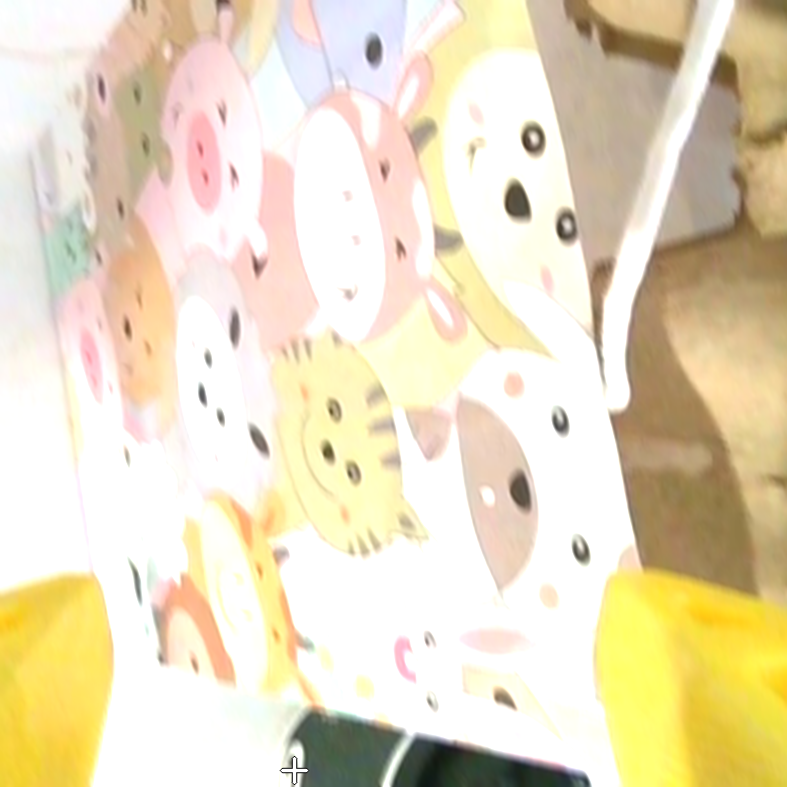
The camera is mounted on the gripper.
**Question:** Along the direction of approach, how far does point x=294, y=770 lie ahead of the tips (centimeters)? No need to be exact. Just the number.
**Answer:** 16

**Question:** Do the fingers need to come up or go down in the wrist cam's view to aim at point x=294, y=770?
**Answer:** down

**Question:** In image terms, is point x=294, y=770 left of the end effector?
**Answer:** yep

